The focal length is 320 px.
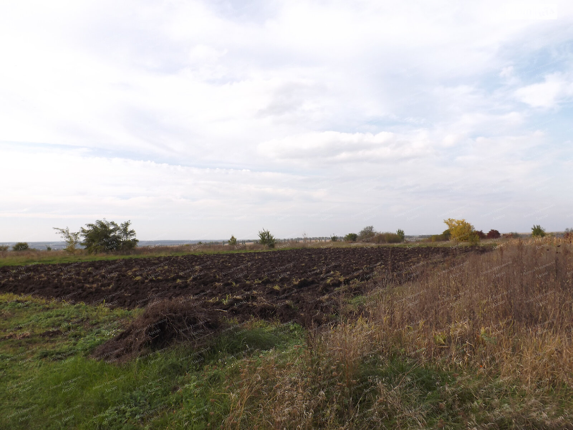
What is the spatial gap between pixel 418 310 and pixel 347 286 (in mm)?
4292

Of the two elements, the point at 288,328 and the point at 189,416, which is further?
the point at 288,328

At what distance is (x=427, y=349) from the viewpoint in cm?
436

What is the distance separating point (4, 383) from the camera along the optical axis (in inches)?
182

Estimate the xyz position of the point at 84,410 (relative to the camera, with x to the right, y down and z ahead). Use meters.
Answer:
(-2.45, 2.37, 3.92)

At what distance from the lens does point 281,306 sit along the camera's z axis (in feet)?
25.9

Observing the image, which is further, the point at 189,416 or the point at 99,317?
the point at 99,317

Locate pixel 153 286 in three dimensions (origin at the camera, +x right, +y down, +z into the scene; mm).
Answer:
(-4685, 2523, 11430)

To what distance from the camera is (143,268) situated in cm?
1664

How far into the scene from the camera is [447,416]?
3.33 m

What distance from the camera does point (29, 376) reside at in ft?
15.7

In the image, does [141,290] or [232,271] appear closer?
[141,290]

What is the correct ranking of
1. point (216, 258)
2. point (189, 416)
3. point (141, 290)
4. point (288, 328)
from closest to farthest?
point (189, 416)
point (288, 328)
point (141, 290)
point (216, 258)

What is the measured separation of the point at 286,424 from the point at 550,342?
3.54 metres

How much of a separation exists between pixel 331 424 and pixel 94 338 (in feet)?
16.3

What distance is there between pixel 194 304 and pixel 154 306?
778 mm

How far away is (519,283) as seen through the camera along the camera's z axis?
6.27m

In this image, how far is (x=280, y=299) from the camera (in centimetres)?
896

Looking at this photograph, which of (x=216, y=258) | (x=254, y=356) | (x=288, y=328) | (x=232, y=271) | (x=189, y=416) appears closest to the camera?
(x=189, y=416)

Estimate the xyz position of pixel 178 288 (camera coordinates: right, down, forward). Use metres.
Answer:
(-3.71, 2.55, 11.16)

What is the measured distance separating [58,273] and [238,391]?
52.2ft

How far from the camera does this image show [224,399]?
12.4ft

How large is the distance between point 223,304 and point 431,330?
17.2ft
